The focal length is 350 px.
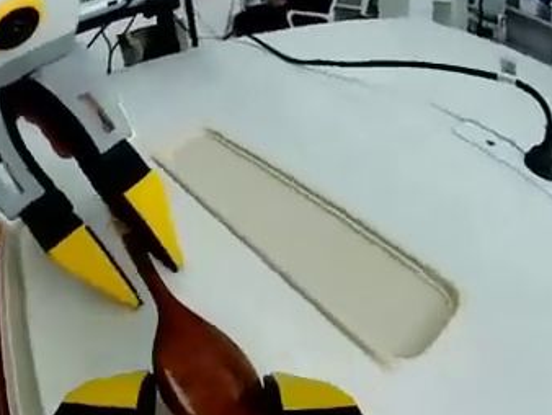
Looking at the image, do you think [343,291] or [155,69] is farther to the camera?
[155,69]

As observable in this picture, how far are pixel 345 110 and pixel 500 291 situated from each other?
0.707 ft

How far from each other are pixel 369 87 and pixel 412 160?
0.495ft

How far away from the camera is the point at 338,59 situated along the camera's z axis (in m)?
0.45

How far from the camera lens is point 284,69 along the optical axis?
412mm

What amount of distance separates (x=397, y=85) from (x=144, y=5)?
38.2cm

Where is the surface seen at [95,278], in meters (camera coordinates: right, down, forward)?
(-0.080, 0.032, 0.136)

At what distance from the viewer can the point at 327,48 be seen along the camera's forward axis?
0.50 m

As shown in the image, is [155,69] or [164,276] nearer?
[164,276]

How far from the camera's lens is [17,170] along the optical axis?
0.396 ft

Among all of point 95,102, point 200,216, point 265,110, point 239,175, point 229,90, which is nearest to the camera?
point 95,102

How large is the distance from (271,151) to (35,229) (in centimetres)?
17.6

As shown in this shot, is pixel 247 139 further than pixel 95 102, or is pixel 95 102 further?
pixel 247 139

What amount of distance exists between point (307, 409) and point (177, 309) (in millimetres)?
75

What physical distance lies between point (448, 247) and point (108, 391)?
176 millimetres

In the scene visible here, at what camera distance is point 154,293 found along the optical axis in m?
0.15

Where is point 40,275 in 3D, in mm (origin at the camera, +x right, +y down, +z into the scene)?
(-137, 40, 165)

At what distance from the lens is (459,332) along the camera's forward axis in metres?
0.14

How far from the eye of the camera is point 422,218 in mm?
195

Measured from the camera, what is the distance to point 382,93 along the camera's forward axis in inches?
13.53

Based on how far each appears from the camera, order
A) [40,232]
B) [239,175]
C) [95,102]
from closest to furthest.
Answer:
[40,232] < [95,102] < [239,175]

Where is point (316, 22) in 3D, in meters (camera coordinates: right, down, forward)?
(0.289, -1.131, 1.898)

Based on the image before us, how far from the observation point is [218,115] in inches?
12.30
